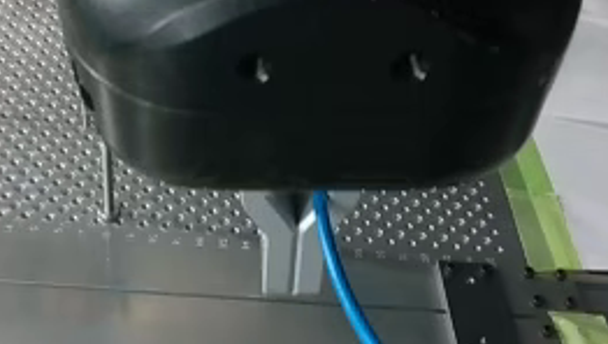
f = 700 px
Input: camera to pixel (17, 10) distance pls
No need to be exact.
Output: 77 cm.
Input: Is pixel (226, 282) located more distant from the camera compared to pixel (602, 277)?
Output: No.
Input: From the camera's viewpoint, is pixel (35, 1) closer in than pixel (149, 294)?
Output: No.
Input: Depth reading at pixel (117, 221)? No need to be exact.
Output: 59 cm.
